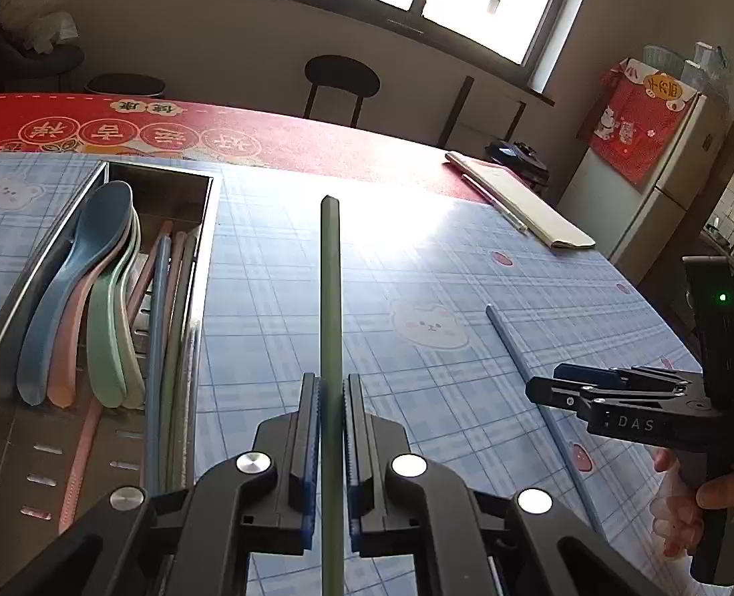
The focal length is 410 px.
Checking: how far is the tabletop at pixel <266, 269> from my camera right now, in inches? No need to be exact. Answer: 11 inches.
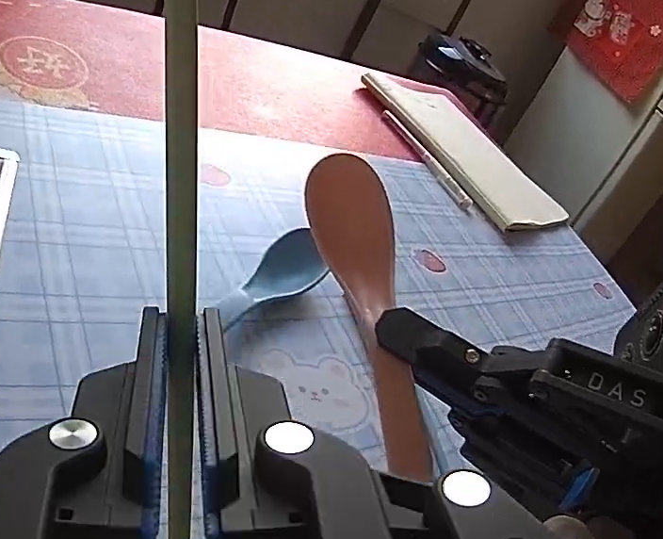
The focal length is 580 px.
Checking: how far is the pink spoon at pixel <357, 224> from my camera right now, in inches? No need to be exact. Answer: 10 inches.
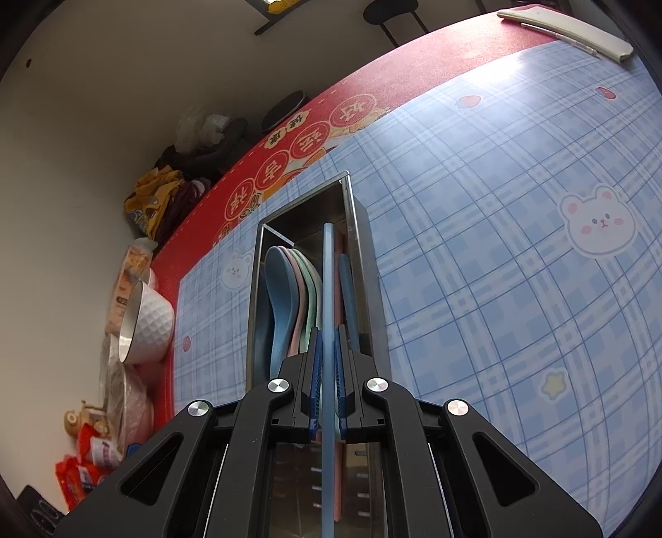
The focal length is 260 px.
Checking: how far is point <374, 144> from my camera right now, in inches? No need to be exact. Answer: 9 inches.
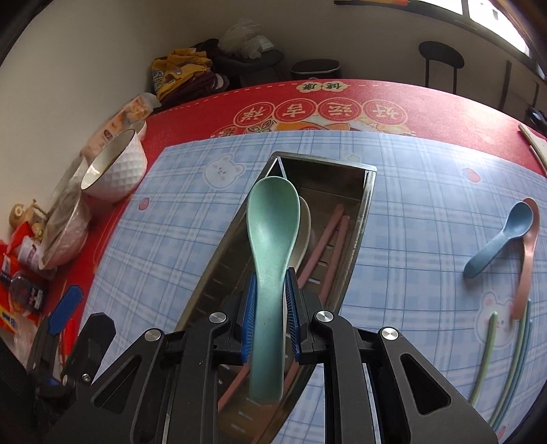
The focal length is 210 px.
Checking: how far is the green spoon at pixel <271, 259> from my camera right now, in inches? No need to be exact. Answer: 5 inches.
